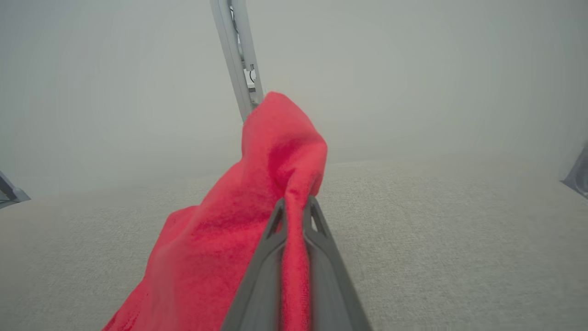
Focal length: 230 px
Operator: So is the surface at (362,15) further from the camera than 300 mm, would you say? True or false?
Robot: True.
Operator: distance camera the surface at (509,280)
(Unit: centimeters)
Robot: 17.7 cm.
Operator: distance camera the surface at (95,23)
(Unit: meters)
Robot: 0.532 m.
